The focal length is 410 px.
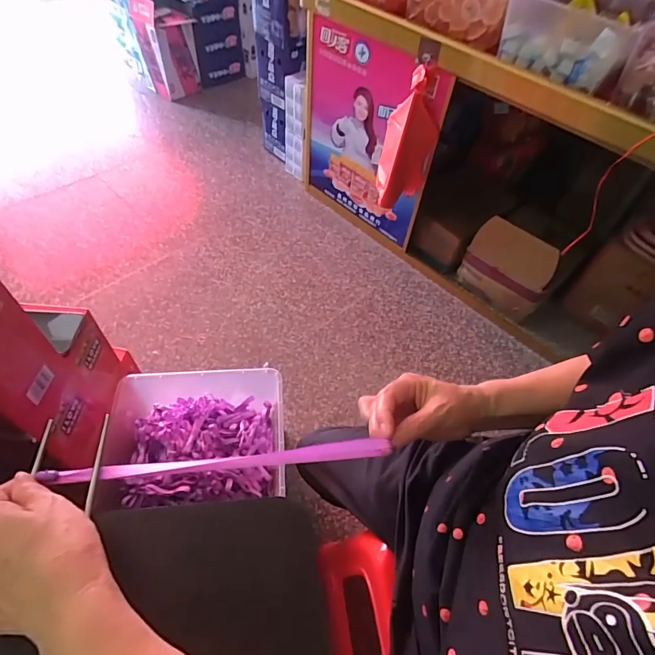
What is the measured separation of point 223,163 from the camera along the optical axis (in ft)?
6.736

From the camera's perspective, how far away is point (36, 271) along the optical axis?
158.8 centimetres

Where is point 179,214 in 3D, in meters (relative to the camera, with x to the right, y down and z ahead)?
(-0.632, -0.481, 1.758)

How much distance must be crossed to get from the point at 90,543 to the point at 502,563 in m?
0.280

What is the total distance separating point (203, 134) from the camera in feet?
7.503

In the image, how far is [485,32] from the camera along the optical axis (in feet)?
3.676

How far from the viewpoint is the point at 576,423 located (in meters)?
0.292

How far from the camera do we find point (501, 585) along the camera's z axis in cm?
29.0

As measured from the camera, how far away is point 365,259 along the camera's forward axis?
5.463 feet

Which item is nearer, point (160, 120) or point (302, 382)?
point (302, 382)

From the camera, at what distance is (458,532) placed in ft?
1.252

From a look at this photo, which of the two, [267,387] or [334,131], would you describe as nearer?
[267,387]

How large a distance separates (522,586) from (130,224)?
1806 mm

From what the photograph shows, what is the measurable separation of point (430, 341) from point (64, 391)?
1123 millimetres

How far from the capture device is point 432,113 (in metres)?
1.276

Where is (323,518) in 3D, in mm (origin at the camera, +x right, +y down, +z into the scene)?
(-10, 482, 1038)

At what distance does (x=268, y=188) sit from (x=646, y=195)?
1.502m

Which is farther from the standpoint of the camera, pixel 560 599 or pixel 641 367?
pixel 641 367

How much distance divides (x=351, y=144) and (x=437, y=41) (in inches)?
18.03

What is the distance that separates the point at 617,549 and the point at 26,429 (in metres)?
0.599

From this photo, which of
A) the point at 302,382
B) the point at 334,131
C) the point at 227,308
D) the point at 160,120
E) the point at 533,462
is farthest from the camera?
the point at 160,120

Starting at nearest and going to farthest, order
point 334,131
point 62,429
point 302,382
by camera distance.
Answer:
1. point 62,429
2. point 302,382
3. point 334,131

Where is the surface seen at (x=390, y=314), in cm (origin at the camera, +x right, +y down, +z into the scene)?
(23.0, -4.8, 149.6)
